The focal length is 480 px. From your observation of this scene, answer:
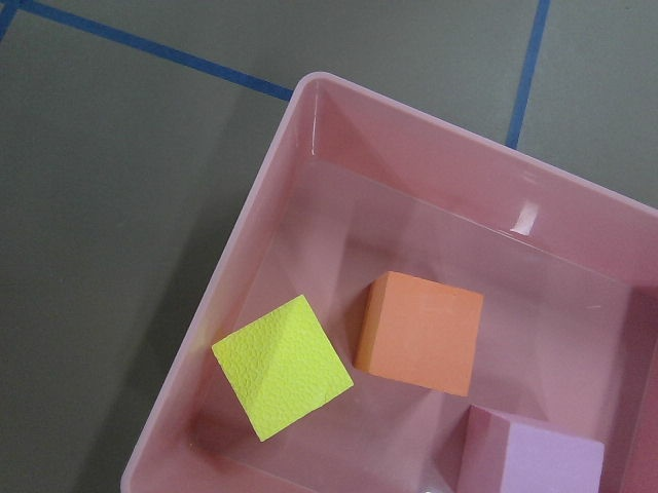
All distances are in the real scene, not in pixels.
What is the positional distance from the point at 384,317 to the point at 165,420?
132 mm

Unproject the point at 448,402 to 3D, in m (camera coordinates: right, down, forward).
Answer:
(0.085, 0.109, 0.339)

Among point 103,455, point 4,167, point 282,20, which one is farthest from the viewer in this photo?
point 282,20

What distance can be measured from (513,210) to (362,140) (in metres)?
0.12

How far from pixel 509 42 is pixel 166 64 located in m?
0.28

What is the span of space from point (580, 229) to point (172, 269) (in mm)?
283

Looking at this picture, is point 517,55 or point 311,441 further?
point 517,55

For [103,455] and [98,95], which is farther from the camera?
[98,95]

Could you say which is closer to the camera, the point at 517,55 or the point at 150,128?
the point at 150,128

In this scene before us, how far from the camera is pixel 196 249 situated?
34.3 cm

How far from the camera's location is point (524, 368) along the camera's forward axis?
34.9cm

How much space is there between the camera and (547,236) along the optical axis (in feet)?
1.15

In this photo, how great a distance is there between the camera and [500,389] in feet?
1.13

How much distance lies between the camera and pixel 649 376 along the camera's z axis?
14.06 inches

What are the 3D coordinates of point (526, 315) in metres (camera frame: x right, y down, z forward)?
(0.148, 0.050, 0.356)

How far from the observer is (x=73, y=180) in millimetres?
343

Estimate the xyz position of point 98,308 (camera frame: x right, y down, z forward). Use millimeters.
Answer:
(-159, 42, 329)

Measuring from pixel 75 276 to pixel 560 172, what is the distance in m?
0.32

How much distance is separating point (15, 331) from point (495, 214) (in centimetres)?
34.3

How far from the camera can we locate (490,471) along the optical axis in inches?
11.50

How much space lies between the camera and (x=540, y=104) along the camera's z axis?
1.279 ft

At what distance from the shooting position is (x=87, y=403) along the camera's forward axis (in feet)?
1.04

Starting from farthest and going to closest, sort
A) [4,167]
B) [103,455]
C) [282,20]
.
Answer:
[282,20]
[4,167]
[103,455]
